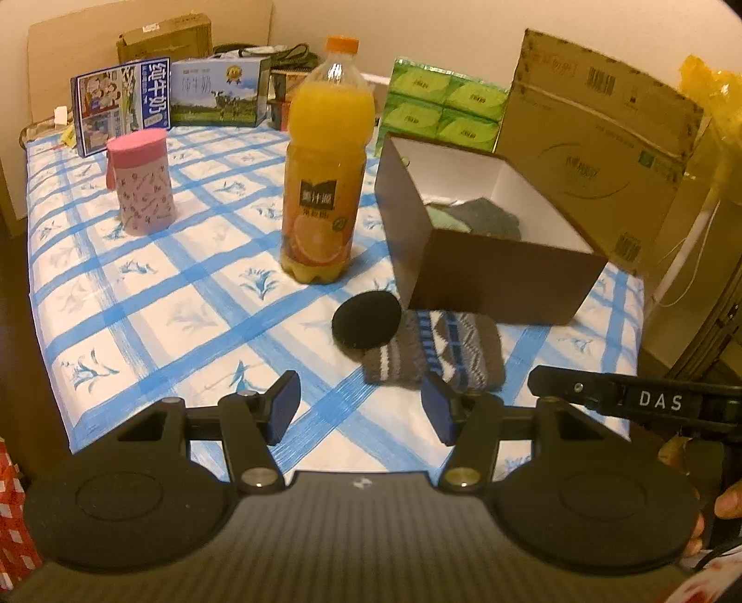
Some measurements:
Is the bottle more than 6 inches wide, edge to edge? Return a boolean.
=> False
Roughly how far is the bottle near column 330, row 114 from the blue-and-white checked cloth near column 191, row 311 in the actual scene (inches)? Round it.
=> The segment joining the bottle near column 330, row 114 and the blue-and-white checked cloth near column 191, row 311 has a length of 10 inches.
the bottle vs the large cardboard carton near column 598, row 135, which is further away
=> From the camera's viewpoint, the farther of the bottle and the large cardboard carton near column 598, row 135 is the large cardboard carton.
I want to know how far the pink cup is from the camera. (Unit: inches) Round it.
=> The scene depth at the pink cup is 14 inches.
